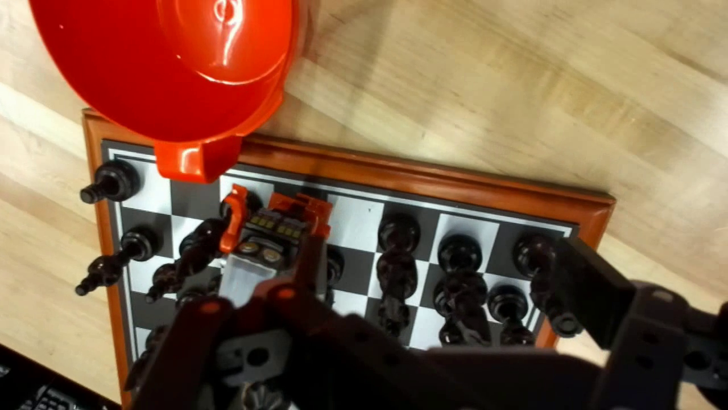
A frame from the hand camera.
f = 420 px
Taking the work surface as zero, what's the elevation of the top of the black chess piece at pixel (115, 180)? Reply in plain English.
The top of the black chess piece at pixel (115, 180) is 0.056 meters above the work surface.

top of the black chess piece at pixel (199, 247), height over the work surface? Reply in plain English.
Measured up from the work surface, the highest point of the black chess piece at pixel (199, 247) is at 0.105 meters.

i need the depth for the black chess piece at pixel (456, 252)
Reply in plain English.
Looking through the camera, the black chess piece at pixel (456, 252) is about 0.280 meters away.

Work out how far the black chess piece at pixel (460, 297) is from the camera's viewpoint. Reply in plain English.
Measured from the camera, the black chess piece at pixel (460, 297) is 0.237 meters away.

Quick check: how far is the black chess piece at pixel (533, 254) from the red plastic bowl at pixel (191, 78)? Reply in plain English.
The red plastic bowl at pixel (191, 78) lies at a distance from the black chess piece at pixel (533, 254) of about 0.258 meters.

